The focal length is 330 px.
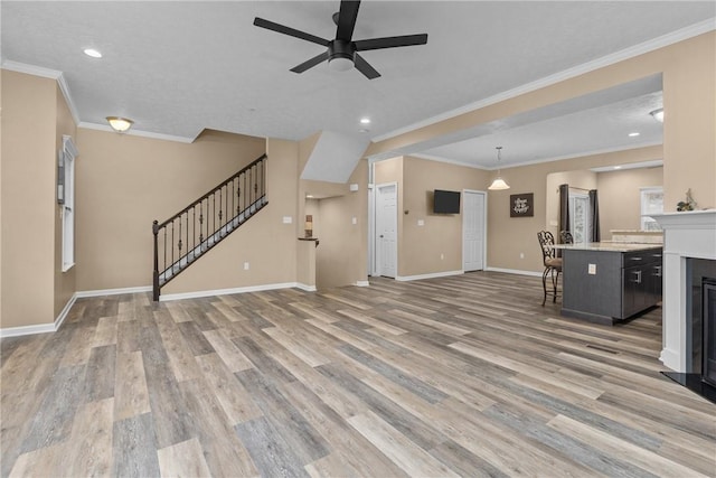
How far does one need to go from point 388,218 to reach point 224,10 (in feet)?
18.6

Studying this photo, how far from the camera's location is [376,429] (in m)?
1.89

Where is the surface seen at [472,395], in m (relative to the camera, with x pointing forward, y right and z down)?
(2.26, 0.78, 1.07)

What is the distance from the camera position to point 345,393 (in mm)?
2299

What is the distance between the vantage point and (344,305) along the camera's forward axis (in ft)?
16.3

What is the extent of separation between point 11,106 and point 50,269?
1734mm

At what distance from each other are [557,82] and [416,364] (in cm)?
330

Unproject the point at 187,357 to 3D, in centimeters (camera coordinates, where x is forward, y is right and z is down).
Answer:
(293, -151, 105)

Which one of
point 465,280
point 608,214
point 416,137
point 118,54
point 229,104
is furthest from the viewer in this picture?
point 608,214

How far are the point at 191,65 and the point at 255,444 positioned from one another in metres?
3.49

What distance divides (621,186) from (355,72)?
29.3ft

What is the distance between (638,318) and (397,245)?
4293mm

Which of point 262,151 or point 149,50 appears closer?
point 149,50

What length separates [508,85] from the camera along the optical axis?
150 inches

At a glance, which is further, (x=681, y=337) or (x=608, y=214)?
(x=608, y=214)

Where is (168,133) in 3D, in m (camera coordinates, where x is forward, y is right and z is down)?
(5.94, -3.40, -1.89)

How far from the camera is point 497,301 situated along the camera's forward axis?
204 inches

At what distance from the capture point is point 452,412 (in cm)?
206

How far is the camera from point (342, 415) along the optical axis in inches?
79.8

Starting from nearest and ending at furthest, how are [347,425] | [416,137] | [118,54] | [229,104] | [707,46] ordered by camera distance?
[347,425]
[707,46]
[118,54]
[229,104]
[416,137]

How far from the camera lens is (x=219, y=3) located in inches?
96.3

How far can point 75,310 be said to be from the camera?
4.53 m

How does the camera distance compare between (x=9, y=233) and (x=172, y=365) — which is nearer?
(x=172, y=365)
